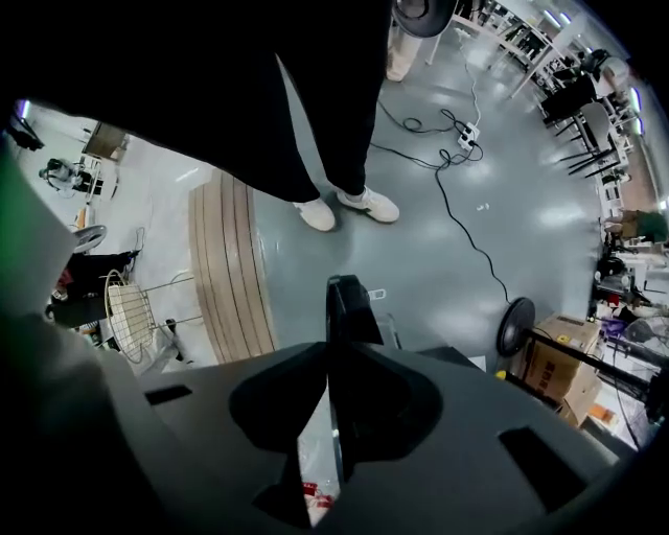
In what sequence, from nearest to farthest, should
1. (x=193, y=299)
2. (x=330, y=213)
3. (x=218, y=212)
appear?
(x=330, y=213) → (x=218, y=212) → (x=193, y=299)

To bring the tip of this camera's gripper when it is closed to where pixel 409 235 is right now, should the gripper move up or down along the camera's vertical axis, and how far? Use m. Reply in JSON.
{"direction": "up", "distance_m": 0.189}

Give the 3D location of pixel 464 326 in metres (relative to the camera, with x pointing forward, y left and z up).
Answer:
(0.689, -0.690, -0.331)

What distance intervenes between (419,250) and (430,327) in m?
0.390

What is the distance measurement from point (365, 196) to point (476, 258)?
0.667m

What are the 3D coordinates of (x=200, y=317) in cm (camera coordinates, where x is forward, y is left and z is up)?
(91.8, 100.7, -38.1)

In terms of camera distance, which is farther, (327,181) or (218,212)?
(218,212)

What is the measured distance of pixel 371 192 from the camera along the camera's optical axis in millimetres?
582

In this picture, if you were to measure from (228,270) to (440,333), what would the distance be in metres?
1.178

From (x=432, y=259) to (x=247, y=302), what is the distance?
962 mm

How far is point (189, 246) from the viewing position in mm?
836

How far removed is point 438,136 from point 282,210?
3.049 feet

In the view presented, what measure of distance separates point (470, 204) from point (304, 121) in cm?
97.3

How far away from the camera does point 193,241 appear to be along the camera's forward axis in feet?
2.729

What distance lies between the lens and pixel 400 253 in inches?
26.79

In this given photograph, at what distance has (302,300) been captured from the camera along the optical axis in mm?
691

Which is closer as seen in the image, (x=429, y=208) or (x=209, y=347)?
(x=429, y=208)

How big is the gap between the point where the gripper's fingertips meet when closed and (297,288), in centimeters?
60.9

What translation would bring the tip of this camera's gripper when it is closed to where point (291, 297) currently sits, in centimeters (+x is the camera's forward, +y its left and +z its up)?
(58.4, 20.1, -9.1)

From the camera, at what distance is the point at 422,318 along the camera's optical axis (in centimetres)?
69.3

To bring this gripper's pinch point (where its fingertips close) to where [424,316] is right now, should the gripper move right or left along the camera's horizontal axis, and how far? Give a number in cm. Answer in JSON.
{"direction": "right", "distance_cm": 43.2}

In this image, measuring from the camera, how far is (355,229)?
0.678m

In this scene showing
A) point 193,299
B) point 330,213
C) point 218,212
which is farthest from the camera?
point 193,299

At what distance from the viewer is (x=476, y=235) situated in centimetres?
66.4

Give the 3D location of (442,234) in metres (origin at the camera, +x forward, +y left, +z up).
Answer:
(0.671, -0.506, 0.148)

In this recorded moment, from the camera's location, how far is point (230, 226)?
2.487 feet

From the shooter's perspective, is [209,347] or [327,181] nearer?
[327,181]
